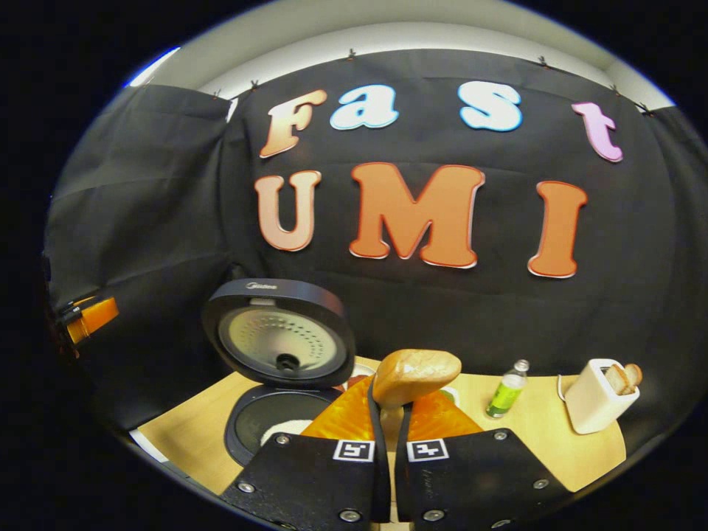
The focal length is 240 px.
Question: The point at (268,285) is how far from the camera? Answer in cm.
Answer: Somewhere near 25.1 cm.

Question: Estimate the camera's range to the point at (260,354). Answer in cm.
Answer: Depth: 33.4 cm.

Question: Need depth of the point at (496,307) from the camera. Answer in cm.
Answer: Roughly 56.6 cm from the viewpoint.

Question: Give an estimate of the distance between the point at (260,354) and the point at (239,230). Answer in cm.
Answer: Around 88.9 cm.

